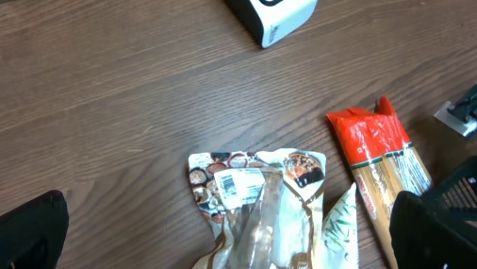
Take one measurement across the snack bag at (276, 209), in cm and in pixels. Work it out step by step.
Actual size ≈ 13.1 cm
Endpoints: (200, 209), (321, 209)
Size in the image = 321 - 200 = 121 px
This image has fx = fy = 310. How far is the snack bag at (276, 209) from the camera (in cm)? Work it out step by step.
Distance from the camera = focal length × actual size / size in the image = 310 × 13.1 / 121 = 33.6 cm
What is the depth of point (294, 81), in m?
0.398
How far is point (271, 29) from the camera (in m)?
0.363
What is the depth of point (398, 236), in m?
0.090
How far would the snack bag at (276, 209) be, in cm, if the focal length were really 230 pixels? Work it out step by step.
Distance from the camera = focal length × actual size / size in the image = 230 × 13.1 / 121 = 24.9 cm
